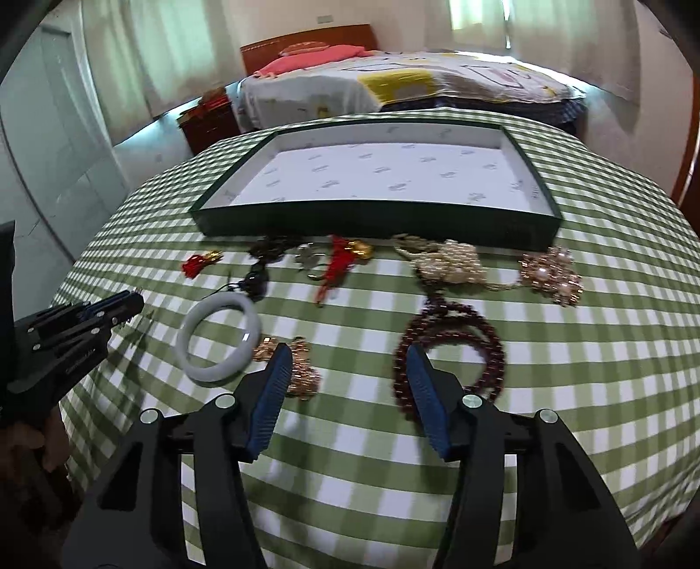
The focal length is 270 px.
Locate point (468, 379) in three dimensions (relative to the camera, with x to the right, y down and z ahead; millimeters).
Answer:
(63, 51, 127)

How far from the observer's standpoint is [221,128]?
1734 mm

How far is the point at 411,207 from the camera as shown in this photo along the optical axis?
17.7cm

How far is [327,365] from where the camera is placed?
147 mm

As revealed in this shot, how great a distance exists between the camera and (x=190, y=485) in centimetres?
10.2

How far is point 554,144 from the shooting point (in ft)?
0.98

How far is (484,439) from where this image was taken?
5.8 cm

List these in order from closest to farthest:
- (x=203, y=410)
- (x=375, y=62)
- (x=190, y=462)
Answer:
1. (x=203, y=410)
2. (x=190, y=462)
3. (x=375, y=62)

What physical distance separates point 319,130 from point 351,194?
164 mm

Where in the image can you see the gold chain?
(298,368)

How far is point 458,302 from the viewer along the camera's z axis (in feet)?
0.52

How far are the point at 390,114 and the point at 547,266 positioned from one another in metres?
0.47

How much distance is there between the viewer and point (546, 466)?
4.3 cm

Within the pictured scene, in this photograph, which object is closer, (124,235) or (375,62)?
(124,235)

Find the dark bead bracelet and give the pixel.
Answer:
(455,345)

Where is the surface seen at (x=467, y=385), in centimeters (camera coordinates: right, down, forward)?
(6.1, 5.4, 12.5)

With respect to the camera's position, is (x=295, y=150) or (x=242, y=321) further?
(x=295, y=150)

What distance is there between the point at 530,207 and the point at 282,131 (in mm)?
348

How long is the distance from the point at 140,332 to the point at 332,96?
0.72 metres
